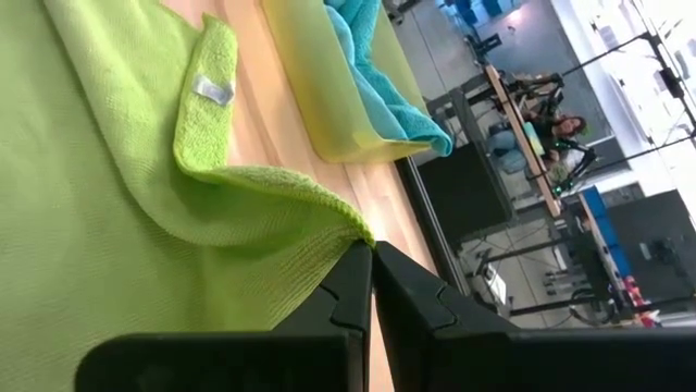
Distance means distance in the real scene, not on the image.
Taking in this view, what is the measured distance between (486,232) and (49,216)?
270.7 cm

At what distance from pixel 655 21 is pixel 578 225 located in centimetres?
261.3

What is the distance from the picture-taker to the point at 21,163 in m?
0.154

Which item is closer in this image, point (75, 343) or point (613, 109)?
point (75, 343)

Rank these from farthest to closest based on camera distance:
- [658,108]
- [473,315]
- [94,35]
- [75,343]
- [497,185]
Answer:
[658,108]
[497,185]
[94,35]
[75,343]
[473,315]

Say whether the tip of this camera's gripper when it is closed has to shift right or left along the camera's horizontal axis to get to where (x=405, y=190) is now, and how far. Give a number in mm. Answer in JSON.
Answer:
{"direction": "right", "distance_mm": 71}

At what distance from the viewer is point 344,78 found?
1.067 ft

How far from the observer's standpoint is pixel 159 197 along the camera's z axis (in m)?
0.189

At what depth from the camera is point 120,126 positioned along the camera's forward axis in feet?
0.624

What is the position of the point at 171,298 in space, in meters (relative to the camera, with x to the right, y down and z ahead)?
(-0.090, 0.055, 0.182)

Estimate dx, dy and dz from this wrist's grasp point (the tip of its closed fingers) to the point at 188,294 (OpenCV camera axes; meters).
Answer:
(-0.095, 0.036, 0.081)

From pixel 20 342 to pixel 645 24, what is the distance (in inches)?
201.47

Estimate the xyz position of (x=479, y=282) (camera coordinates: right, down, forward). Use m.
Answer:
(1.084, 0.723, 2.868)

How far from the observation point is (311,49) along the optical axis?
1.123 ft

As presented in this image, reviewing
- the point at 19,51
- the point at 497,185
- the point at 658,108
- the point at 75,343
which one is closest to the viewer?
the point at 75,343

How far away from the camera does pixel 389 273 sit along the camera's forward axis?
0.271ft

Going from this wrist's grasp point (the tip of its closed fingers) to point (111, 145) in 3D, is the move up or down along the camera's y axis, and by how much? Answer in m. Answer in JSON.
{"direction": "up", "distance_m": 0.044}

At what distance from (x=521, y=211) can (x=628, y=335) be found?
3.080 meters

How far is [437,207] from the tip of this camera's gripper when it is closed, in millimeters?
2558

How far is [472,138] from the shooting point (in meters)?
2.731

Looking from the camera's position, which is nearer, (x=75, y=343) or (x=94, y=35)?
(x=75, y=343)

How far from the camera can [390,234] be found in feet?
1.322

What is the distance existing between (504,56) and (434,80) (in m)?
1.000

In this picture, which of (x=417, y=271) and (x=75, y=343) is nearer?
(x=417, y=271)

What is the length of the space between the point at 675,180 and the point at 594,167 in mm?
557

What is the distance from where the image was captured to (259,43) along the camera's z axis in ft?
1.119

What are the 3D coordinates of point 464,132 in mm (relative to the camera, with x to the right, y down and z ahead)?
(945, -484, 2803)
